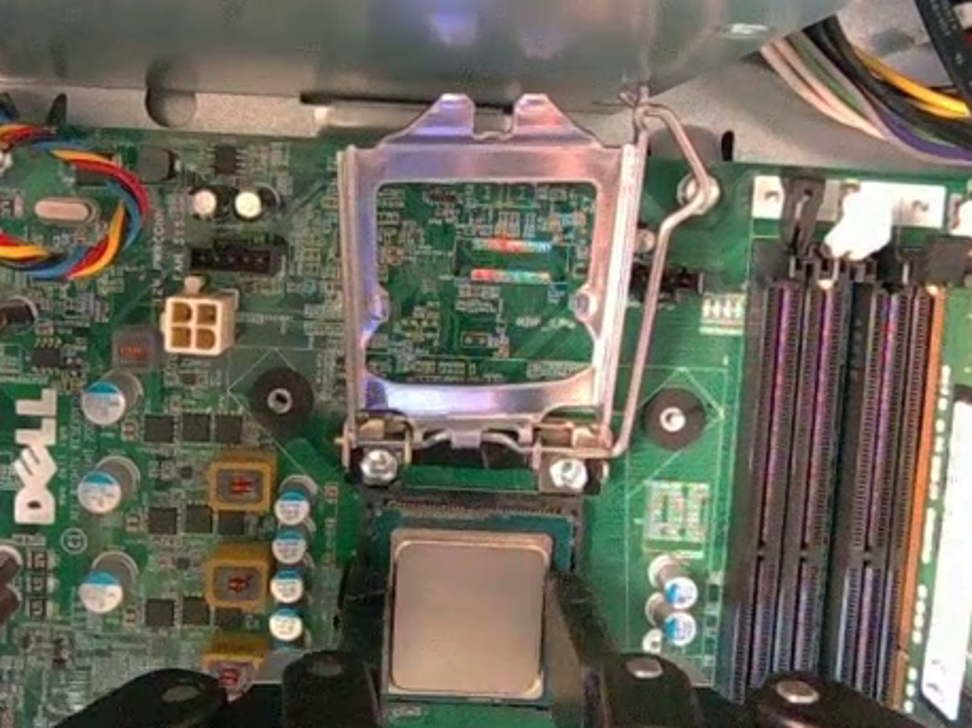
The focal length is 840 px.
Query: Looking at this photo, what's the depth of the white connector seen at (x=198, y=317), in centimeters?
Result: About 14.8 centimeters
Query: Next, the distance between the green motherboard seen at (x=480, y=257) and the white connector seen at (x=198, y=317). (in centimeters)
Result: About 5.3 centimeters
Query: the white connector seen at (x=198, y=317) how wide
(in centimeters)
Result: About 1.2 centimeters
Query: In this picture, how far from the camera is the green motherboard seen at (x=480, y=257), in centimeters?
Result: About 16.0 centimeters
